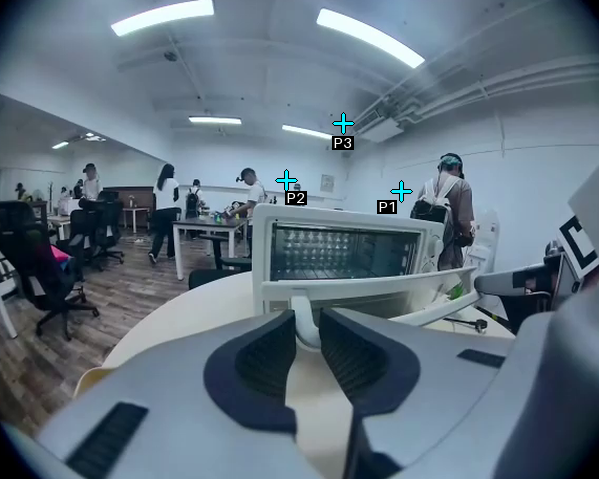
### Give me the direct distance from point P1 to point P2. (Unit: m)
3.03

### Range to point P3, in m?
3.36

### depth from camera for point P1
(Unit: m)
2.81

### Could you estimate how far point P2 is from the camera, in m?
4.43

